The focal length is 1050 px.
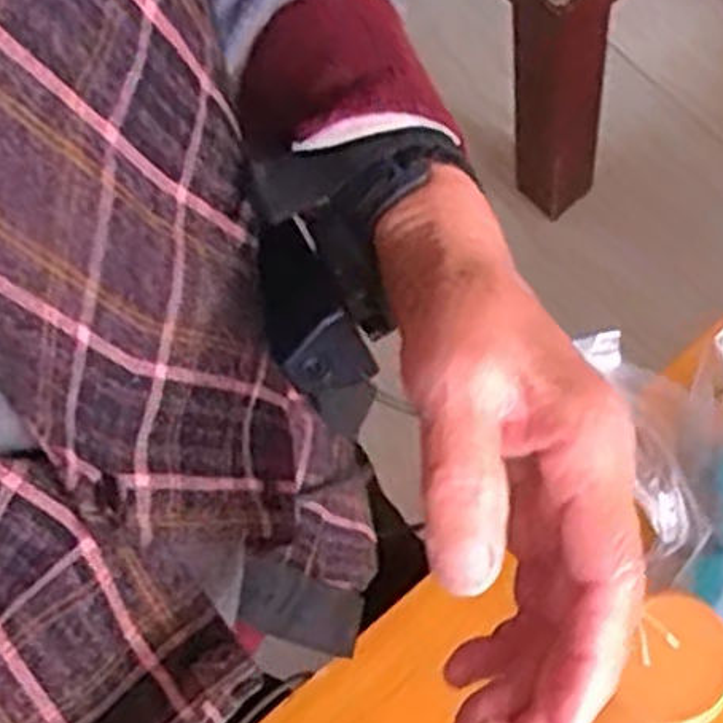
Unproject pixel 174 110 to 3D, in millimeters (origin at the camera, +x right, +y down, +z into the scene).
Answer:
(-49, -66, 316)

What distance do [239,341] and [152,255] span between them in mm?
52

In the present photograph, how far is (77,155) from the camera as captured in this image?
0.937 feet

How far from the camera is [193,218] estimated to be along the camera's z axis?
336 mm

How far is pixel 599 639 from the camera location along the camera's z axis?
254 millimetres

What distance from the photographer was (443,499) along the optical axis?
26.6 cm

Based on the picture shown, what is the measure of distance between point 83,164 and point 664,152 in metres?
1.588

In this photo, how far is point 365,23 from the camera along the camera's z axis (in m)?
0.382

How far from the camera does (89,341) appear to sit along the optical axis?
0.975ft

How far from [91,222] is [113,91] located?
3.3cm

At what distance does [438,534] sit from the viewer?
0.266 meters

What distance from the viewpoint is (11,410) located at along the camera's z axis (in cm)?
27.8

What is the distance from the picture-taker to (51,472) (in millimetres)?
299

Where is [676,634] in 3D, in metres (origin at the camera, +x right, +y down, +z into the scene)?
(0.145, 0.126, 0.460)

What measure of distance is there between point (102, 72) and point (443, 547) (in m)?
0.143

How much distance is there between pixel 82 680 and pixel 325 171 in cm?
17.7

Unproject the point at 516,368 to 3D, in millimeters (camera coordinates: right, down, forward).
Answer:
(42, 2, 282)

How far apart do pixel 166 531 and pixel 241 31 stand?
16.9cm
